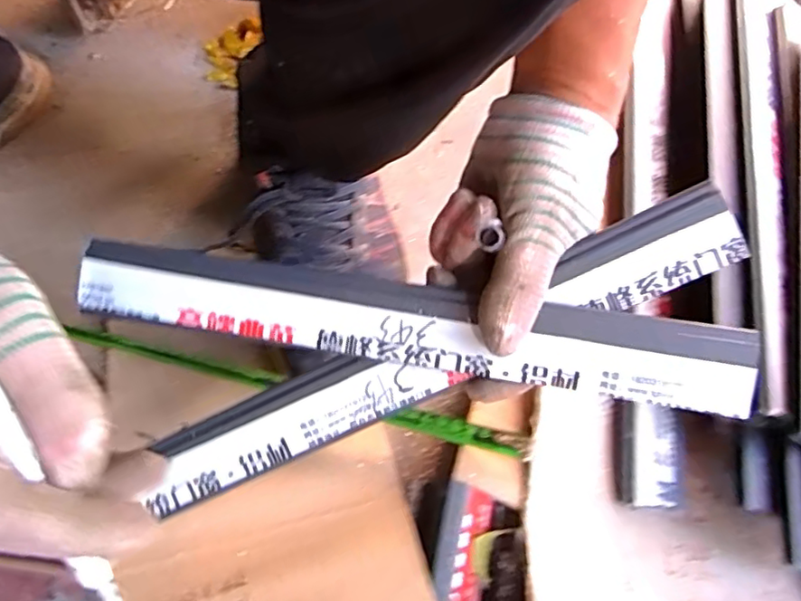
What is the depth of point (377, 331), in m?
0.298
